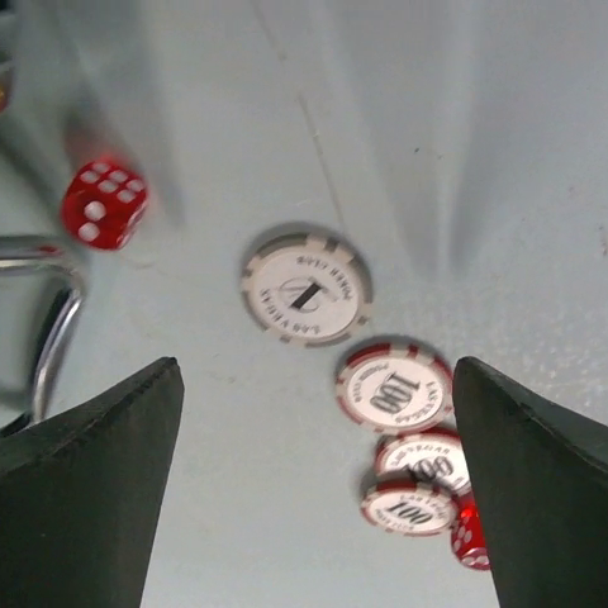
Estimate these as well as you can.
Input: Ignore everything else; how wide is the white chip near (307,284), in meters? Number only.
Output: 0.04
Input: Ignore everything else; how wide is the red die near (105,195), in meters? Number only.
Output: 0.02
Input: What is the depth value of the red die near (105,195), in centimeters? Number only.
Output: 14
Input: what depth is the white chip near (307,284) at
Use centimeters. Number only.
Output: 16
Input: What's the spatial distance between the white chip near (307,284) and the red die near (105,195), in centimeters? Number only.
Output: 6
